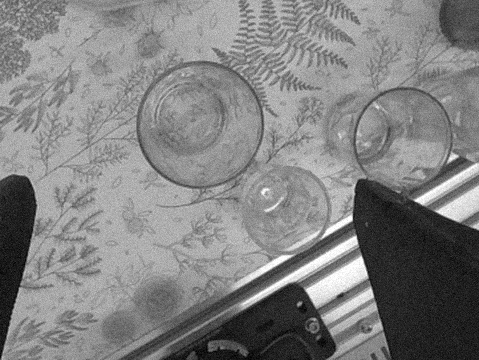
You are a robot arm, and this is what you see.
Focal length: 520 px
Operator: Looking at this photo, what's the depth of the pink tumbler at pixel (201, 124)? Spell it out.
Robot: forty-three centimetres
